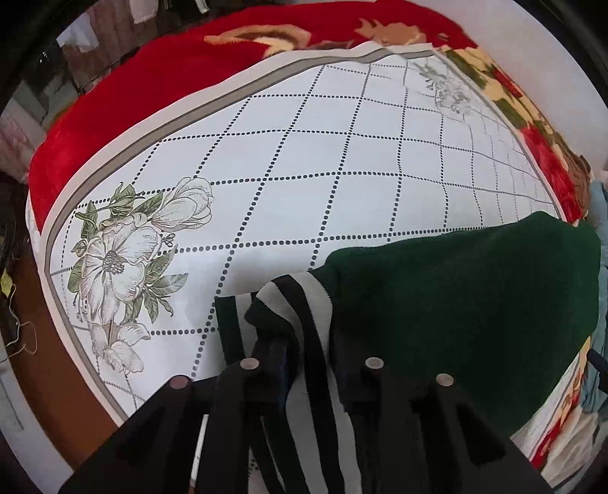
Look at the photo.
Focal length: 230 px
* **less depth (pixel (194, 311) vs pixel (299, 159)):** Pixel (194, 311)
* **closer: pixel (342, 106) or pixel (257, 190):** Pixel (257, 190)
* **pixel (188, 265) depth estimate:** 16.8cm
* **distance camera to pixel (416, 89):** 25.9cm
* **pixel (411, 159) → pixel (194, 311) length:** 26.3cm
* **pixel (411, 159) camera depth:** 22.5cm
